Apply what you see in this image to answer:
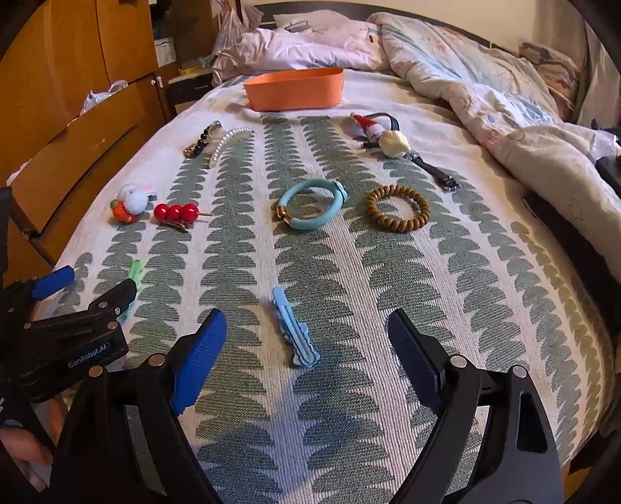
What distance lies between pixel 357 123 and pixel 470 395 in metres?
0.360

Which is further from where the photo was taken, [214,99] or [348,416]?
[214,99]

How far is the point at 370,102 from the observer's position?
1.376 ft

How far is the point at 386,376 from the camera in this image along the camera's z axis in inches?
4.90

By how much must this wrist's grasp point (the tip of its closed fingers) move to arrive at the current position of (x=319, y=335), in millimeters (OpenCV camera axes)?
(7, 19, 18)

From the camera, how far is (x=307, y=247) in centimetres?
19.2

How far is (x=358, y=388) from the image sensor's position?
0.122 meters

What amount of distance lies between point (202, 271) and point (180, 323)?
0.160 ft

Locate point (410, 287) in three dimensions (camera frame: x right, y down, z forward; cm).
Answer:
(7.3, 2.7, 15.6)

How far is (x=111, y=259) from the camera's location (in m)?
0.189

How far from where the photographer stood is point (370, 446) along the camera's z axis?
0.324ft

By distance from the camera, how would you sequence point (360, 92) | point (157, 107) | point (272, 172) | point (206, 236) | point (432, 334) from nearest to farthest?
point (432, 334)
point (206, 236)
point (272, 172)
point (360, 92)
point (157, 107)

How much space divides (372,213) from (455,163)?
195 mm

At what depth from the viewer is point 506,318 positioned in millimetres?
132

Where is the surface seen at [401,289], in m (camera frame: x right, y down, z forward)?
(0.065, 0.028, 0.156)

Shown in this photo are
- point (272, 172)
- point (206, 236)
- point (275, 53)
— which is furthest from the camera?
point (275, 53)

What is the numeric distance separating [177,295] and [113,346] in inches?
3.20

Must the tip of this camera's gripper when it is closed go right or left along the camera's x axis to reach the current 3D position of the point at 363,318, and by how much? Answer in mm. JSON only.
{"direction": "right", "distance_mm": 36}

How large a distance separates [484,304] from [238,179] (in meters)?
0.275

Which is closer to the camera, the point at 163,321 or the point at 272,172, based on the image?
the point at 163,321

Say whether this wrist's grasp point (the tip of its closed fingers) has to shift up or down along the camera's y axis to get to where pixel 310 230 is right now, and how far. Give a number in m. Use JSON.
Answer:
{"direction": "up", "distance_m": 0.052}

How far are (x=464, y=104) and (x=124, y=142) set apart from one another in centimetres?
130.0

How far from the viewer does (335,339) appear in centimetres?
14.4

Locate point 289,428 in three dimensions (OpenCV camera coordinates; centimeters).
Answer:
(-1.0, 10.3, 10.9)

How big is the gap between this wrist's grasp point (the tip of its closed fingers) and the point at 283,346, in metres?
0.034

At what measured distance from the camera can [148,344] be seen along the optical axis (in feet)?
0.464

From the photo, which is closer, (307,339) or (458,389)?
(458,389)
